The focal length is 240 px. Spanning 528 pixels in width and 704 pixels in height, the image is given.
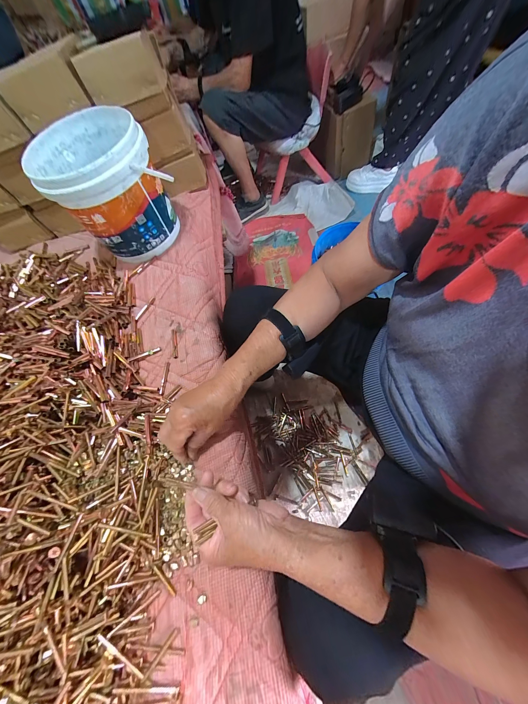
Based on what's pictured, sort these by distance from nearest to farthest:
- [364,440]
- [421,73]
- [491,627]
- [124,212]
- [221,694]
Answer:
1. [491,627]
2. [221,694]
3. [124,212]
4. [364,440]
5. [421,73]

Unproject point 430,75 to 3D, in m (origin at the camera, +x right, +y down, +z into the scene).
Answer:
(0.595, -0.990, 0.868)

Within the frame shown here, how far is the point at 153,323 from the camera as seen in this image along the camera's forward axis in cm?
48.2

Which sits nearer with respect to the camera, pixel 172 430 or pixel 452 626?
pixel 452 626

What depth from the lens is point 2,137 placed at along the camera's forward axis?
46.0 centimetres

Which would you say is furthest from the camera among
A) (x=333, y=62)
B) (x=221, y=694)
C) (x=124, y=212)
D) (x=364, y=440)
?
(x=333, y=62)

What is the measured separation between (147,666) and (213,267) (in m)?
0.642

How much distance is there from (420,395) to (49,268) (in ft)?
2.632

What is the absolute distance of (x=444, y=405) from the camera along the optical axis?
285 millimetres

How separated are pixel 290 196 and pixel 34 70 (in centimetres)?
112.6

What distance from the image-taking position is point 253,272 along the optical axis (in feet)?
3.813

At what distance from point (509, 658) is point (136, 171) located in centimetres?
72.8

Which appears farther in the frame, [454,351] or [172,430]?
[172,430]

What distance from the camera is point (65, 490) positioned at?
32.6 centimetres

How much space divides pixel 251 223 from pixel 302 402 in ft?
3.195

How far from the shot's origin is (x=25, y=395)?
37.9cm

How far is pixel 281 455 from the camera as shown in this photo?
77.2cm

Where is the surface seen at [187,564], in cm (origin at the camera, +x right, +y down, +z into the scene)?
(-9.7, 26.9, 30.7)

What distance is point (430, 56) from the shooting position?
824mm

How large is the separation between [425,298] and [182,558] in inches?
17.41

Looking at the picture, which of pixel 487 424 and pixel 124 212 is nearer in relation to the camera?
pixel 487 424

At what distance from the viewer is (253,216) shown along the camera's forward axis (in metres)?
1.284

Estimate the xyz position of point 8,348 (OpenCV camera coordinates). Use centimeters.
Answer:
(-45.8, -0.6, 43.5)
